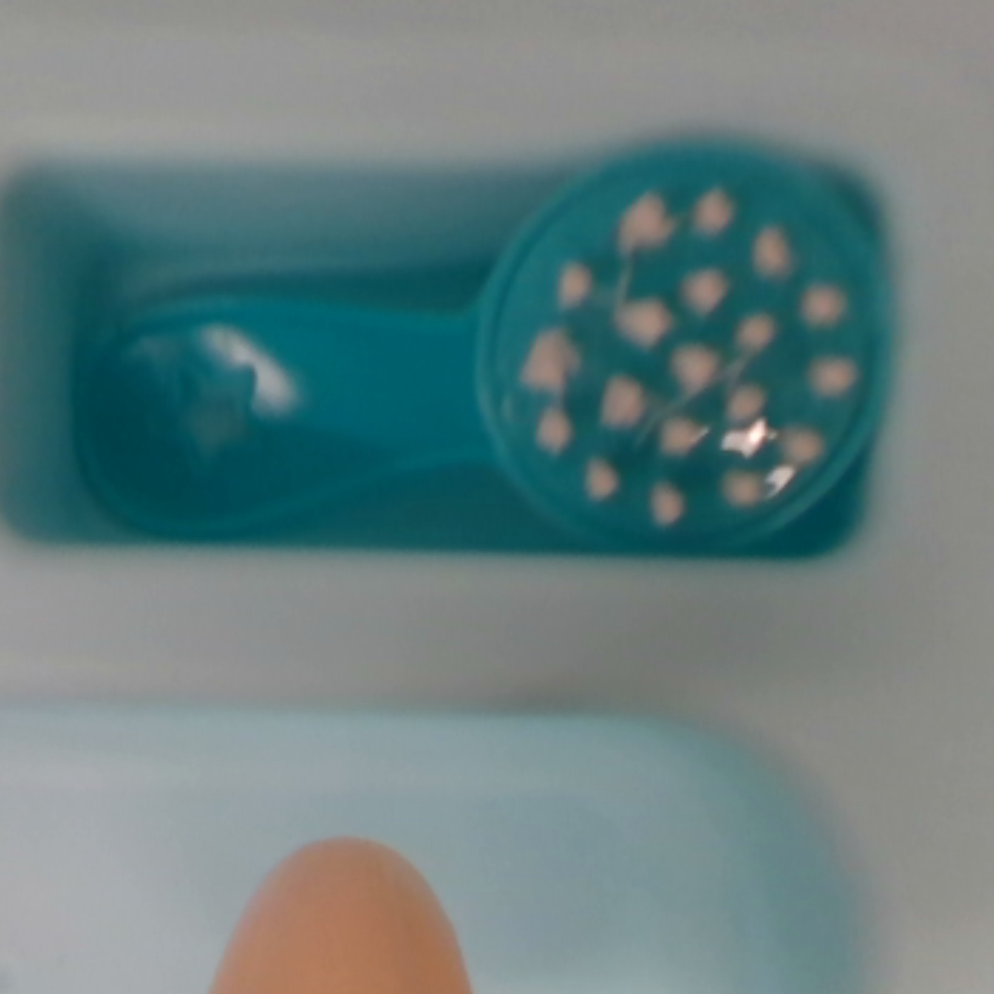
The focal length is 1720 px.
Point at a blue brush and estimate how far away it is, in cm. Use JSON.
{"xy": [661, 361], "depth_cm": 16.8}
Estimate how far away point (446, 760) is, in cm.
24.0
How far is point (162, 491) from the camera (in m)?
0.211
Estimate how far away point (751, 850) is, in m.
0.217
